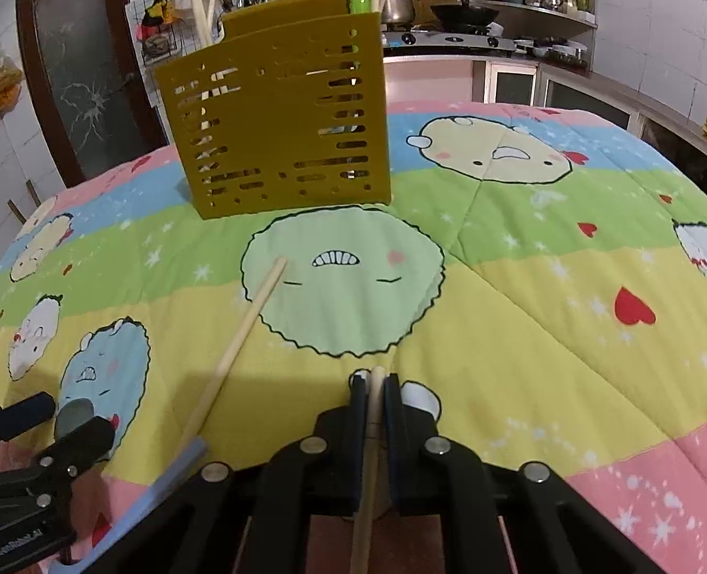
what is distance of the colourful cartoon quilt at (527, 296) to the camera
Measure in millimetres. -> approximately 140 millimetres
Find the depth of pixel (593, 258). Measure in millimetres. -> approximately 147 millimetres
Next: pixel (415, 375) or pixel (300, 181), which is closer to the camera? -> pixel (415, 375)
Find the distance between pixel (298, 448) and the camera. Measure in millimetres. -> approximately 72 millimetres
